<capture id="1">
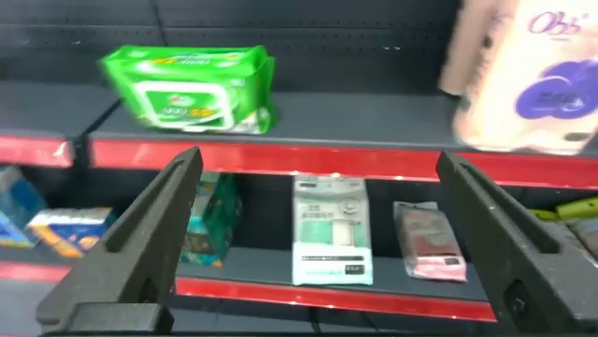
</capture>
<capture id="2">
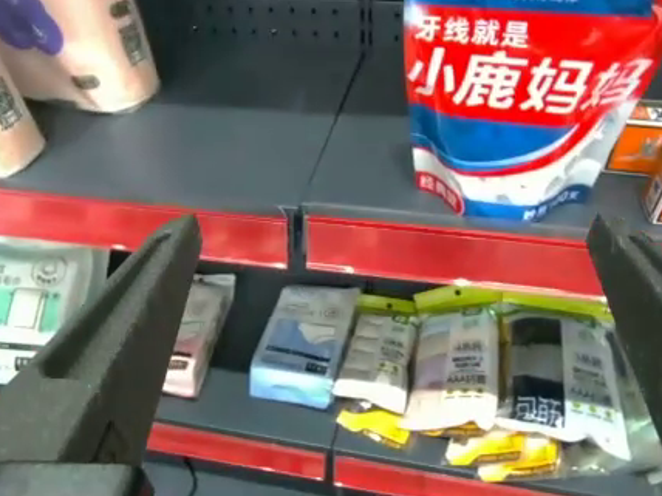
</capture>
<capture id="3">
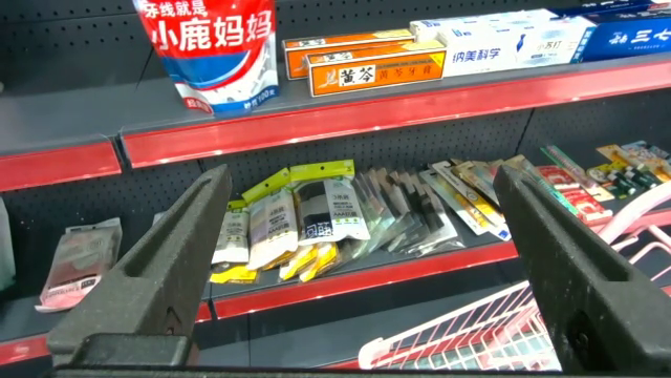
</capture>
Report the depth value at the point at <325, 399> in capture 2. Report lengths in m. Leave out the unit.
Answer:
0.676
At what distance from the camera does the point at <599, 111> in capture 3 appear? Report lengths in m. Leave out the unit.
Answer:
0.948
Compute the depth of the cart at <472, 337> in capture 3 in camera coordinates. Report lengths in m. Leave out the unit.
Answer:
0.953
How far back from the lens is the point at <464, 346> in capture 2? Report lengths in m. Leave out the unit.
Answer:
0.654
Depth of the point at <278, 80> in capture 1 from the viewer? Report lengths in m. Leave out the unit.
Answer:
0.529
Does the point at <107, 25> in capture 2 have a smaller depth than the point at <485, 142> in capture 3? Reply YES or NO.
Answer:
YES
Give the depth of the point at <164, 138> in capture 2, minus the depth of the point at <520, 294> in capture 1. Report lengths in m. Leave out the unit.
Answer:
0.372
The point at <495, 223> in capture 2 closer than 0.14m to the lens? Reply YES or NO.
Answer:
NO
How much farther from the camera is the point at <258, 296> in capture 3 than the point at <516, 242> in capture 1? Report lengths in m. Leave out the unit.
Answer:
0.618
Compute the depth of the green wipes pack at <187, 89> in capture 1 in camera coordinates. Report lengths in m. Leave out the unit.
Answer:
0.355
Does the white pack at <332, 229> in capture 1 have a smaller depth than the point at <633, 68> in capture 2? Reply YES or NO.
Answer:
NO
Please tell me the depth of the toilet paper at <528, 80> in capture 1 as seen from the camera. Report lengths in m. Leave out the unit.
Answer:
0.320
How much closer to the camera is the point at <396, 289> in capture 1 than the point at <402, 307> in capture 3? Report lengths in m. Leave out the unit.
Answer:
0.403
